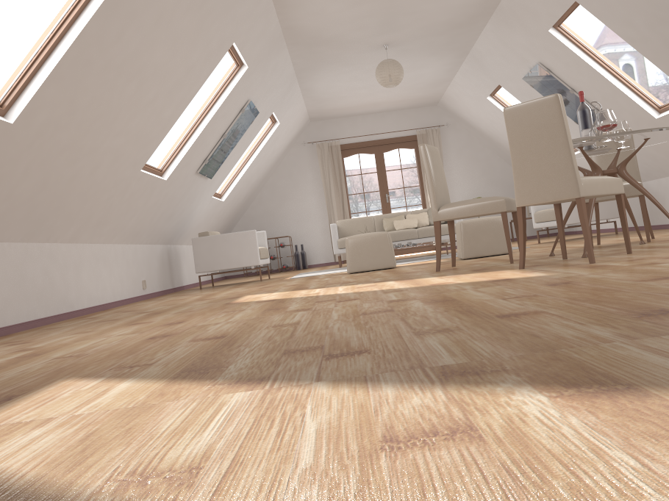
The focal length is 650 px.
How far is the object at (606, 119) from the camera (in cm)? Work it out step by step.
Opposite edges: (607, 108), (606, 133)
Real size ≈ 16.1 cm
Apparent size = √((607 − 606)² + (133 − 108)²) = 25 px
Distance = focal length × real size ÷ apparent size = 650 × 16.1 ÷ 25 = 418.6 cm
